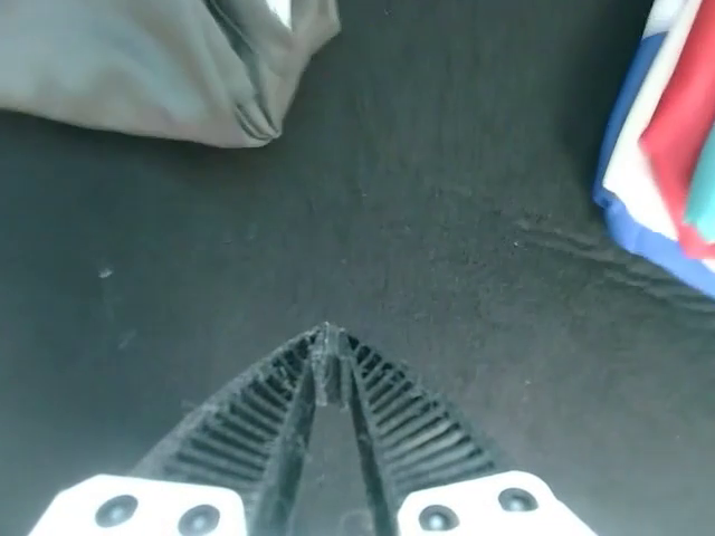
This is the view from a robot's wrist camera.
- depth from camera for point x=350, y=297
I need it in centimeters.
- 24.5 cm
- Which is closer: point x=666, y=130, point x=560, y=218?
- point x=666, y=130
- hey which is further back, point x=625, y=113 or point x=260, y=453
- point x=625, y=113
